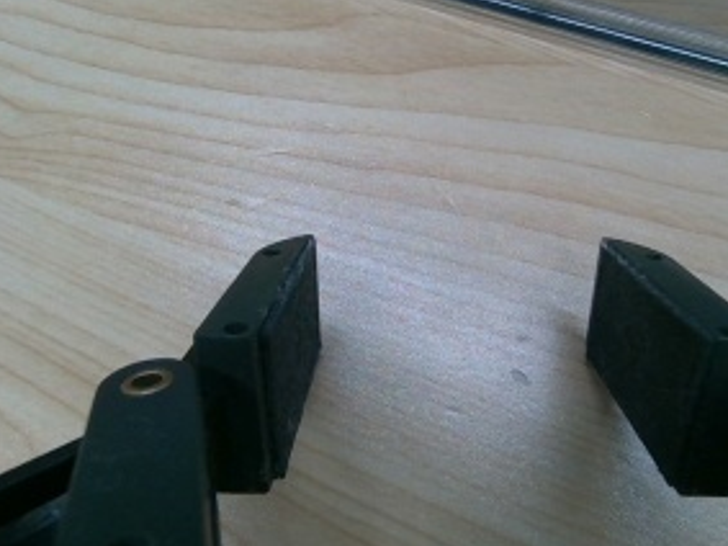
Operator: Compute the depth of the point at [37, 222] in camera coordinates. Give it in centimetres. Format: JSON
Robot: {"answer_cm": 12.7}
Operator: please estimate depth for the point at [703, 475]
Give it in centimetres. Format: JSON
Robot: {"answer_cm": 6.4}
Operator: Compared with the point at [199, 385], is the point at [559, 220] closer to the camera? Format: JSON
Robot: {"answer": false}
Operator: Is the point at [500, 333] nearer than 16 centimetres to the camera or not? Format: JSON
Robot: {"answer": true}
